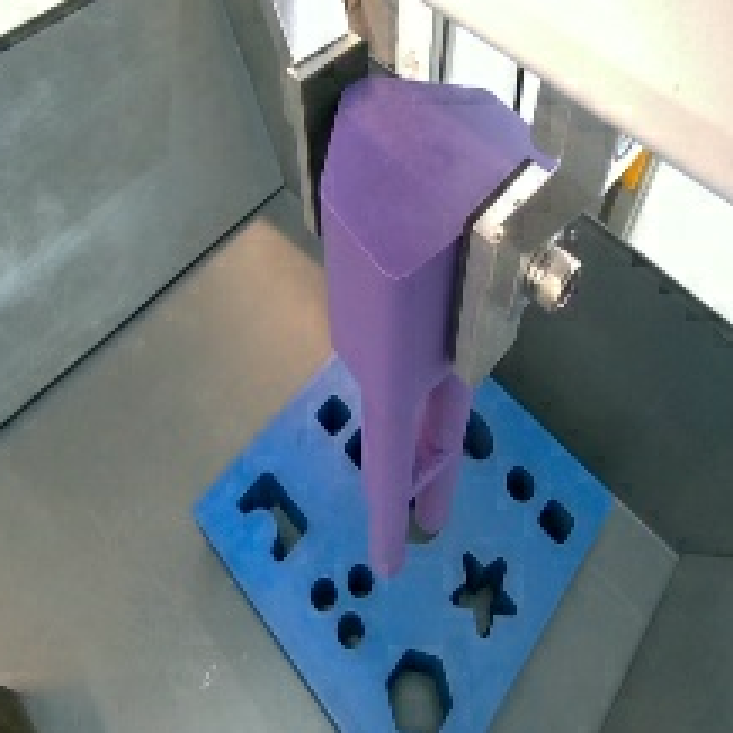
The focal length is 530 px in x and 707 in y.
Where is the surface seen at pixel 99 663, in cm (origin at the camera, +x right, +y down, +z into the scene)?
(-20.1, 16.8, 39.6)

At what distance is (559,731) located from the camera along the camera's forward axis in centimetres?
37.4

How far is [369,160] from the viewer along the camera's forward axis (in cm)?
12.3

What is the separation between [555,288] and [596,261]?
1.036 ft

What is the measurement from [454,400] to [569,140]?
3.78 inches

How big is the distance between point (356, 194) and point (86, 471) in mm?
434

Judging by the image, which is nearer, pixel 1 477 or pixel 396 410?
pixel 396 410

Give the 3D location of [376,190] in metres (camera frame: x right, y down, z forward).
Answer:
(0.002, -0.029, 0.118)

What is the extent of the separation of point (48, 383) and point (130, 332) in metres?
0.079

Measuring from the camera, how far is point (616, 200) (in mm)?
430

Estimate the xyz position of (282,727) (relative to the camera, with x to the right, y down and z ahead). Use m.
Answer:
(-0.061, 0.195, 0.376)

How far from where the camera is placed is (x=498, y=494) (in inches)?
15.74

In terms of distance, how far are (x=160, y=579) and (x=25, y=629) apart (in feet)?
0.335

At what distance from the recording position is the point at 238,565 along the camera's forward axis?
0.376 meters

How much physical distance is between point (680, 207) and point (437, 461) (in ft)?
1.233

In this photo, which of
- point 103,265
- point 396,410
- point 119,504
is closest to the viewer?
point 396,410

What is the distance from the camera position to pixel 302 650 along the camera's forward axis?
1.154 ft

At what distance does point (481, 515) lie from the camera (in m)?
0.393

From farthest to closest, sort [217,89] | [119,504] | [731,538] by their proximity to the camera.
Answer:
[217,89] → [119,504] → [731,538]

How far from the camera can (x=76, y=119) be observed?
1.668ft

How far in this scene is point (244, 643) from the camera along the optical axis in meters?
0.402

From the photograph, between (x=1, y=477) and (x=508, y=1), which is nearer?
(x=508, y=1)

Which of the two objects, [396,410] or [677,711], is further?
[677,711]
